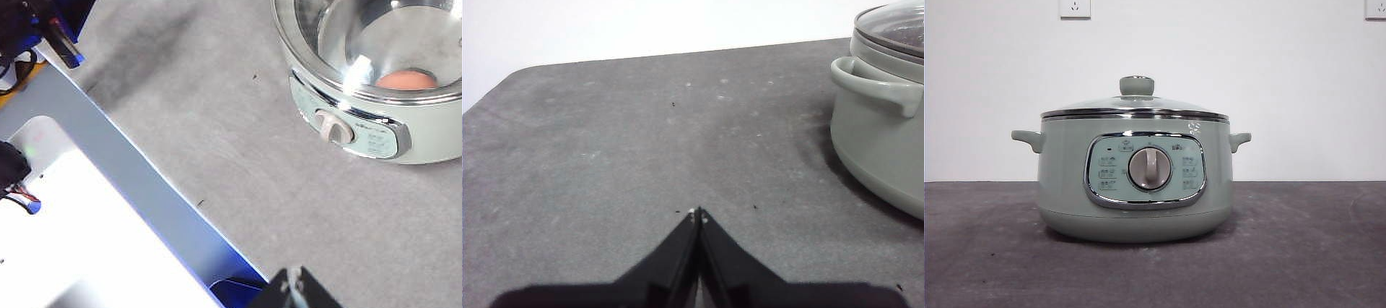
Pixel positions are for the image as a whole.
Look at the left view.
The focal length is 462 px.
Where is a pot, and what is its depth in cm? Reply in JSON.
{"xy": [440, 120], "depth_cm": 35.4}
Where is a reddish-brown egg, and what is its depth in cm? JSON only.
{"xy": [408, 80], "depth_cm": 45.2}
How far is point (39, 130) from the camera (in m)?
0.563
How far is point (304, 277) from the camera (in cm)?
12.2
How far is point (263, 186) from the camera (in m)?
0.487
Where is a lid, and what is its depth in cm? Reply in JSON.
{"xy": [429, 7], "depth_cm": 47.5}
